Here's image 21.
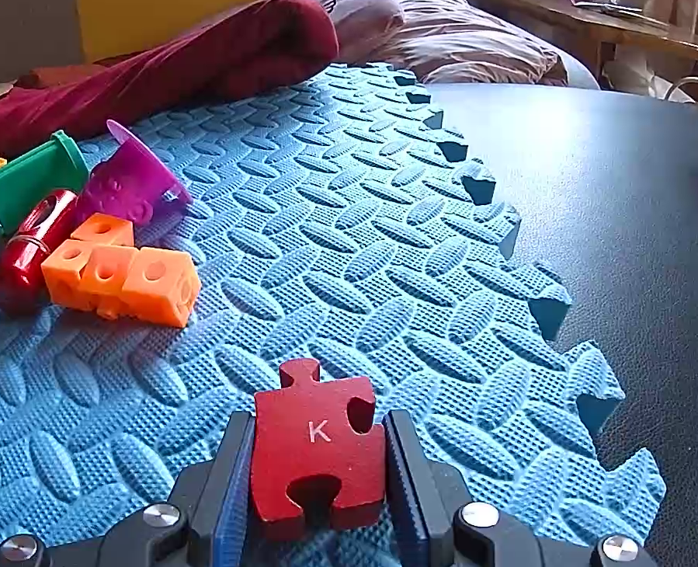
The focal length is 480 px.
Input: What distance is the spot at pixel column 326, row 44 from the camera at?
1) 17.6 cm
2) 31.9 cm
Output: 2
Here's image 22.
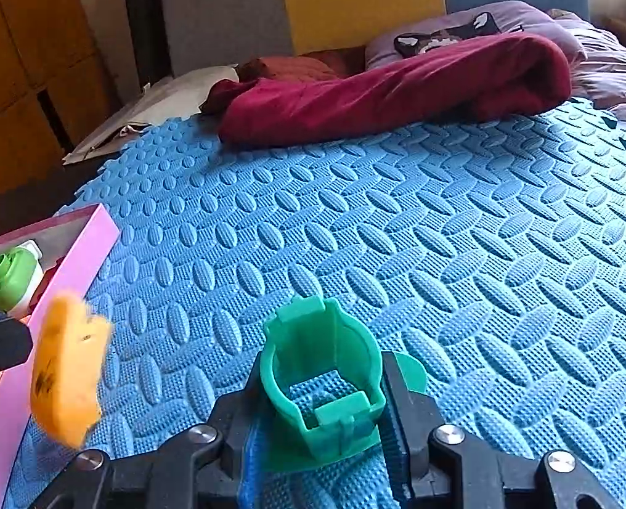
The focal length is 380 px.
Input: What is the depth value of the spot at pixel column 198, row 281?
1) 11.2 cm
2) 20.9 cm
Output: 2
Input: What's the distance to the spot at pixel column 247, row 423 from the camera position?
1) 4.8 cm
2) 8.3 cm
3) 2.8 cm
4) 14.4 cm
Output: 2
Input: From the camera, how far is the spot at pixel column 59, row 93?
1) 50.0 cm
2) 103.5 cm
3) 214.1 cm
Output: 2
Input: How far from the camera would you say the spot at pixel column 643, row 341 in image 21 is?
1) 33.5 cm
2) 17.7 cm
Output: 2
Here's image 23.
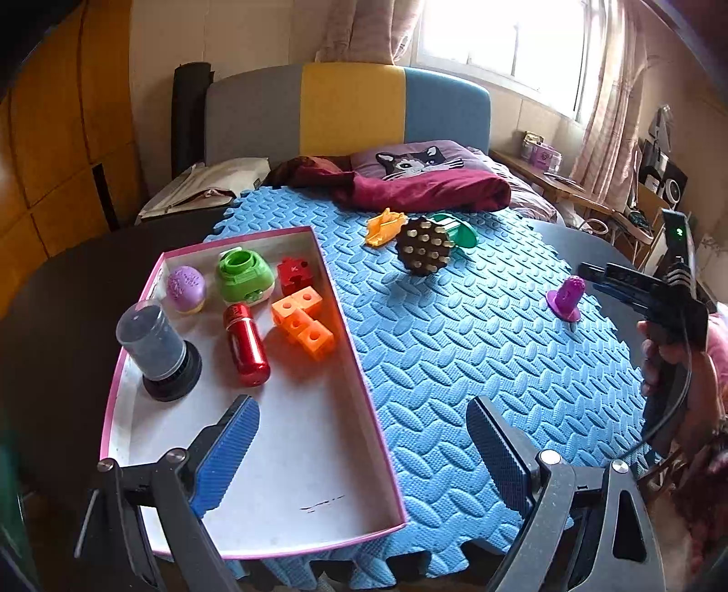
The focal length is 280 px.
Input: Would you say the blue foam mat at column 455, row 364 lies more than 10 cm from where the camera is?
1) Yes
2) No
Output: 1
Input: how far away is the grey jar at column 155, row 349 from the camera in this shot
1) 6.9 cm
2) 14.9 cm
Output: 2
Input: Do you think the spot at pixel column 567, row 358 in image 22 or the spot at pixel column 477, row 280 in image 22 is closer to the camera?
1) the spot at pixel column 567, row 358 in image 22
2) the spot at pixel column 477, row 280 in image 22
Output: 1
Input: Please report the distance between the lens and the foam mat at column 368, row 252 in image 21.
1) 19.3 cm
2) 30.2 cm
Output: 1
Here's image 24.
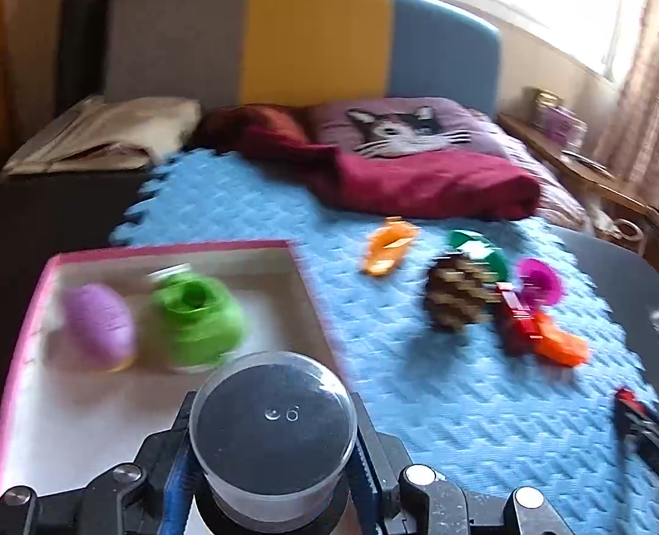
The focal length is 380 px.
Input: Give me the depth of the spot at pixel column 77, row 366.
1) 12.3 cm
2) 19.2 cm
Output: 2
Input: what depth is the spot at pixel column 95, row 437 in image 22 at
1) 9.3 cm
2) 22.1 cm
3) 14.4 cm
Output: 3
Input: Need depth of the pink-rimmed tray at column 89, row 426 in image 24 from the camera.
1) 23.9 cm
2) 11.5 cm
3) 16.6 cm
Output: 3
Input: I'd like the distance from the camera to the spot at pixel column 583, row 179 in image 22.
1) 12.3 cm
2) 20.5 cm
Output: 2
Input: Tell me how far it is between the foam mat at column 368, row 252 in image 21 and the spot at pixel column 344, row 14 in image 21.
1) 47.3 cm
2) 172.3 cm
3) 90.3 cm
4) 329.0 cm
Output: 1
